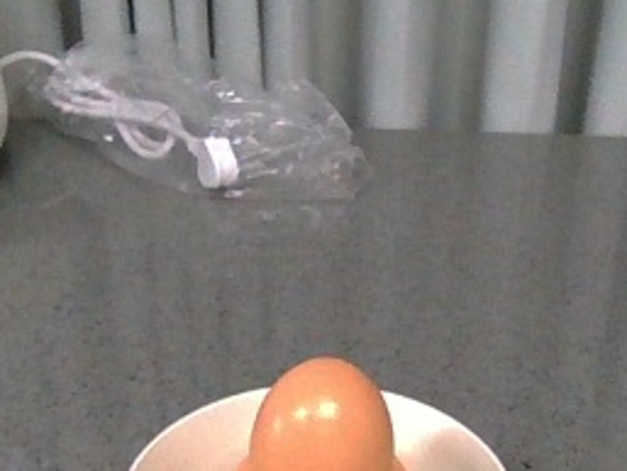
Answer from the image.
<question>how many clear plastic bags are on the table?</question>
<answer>just one</answer>
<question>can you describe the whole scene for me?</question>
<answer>a brown egg sits in a white bowl at the bottom of the view, on a dark grey speckled surface. further back on the left there's a clear plastic bag with a white cable and plug in it. pale grey vertical folds, like a curtain, run along the back.</answer>
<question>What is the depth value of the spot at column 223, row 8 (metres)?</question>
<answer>Estimated at 0.723 m.</answer>
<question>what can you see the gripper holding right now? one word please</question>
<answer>nothing</answer>
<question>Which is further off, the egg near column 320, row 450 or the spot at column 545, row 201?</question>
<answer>That's the spot at column 545, row 201.</answer>
